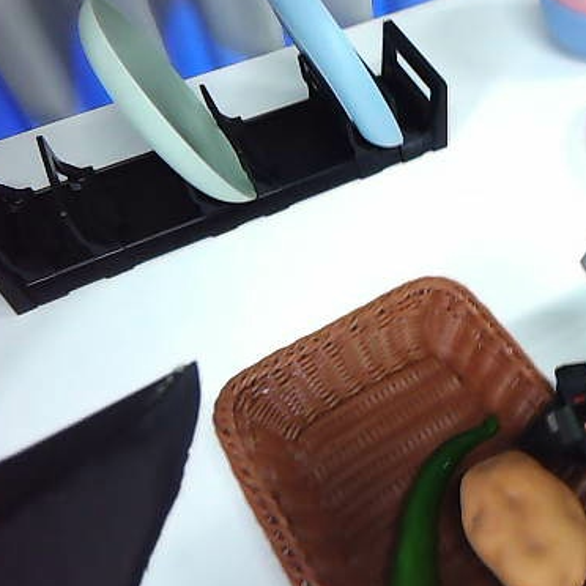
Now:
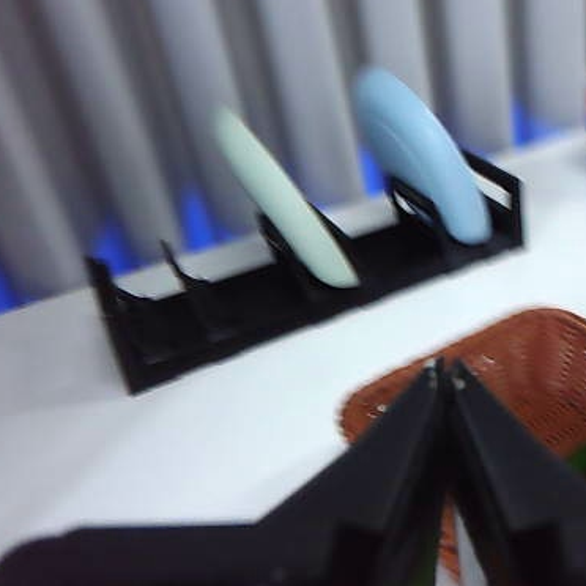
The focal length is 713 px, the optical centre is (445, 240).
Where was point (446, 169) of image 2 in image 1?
[355, 86]
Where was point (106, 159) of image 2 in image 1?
out of view
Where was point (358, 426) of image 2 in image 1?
[233, 426]
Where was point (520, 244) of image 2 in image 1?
[442, 143]
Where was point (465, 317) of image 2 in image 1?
[370, 239]
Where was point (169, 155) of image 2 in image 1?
[47, 0]
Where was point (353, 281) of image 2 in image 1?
[254, 192]
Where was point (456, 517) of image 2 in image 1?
on the gripper
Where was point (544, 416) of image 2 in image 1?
[425, 383]
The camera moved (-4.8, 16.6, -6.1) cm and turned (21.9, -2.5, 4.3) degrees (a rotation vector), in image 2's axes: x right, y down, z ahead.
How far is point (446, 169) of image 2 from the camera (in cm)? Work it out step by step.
Match in image 1: (355, 86)
Lens distortion: small
Without the rotation = (355, 86) rotated by (-21.9, 2.5, -4.3) degrees = (386, 368)
Shift in y = 368 - 169 = 199 px
Pixels from centre = 368 - 240 = 128 px
Depth = (focal length * move down - pixels from centre * move ahead) / shift = (713 * 16.6 - 128 * (-6.1)) / 199 = (11835.8 - (-780.8)) / 199 = 12616.6 / 199 = 63.4 cm
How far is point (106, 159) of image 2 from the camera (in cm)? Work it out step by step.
Match in image 1: out of view, so can't triangulate
Depth: about 73.5 cm
